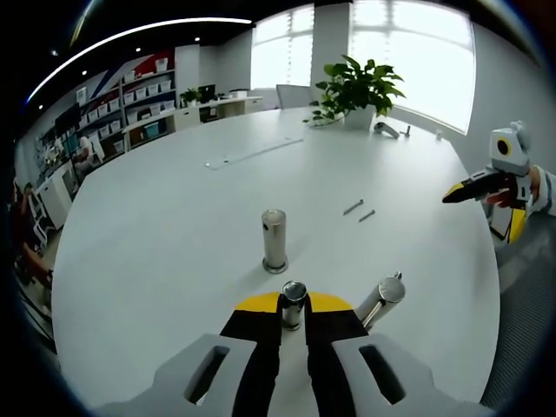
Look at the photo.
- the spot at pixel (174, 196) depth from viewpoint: 27.9 cm
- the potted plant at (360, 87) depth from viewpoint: 62.0 cm
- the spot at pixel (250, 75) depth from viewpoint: 328.3 cm
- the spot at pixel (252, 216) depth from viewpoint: 24.5 cm
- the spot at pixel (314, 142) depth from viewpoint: 51.3 cm
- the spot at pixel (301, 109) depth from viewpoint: 112.9 cm
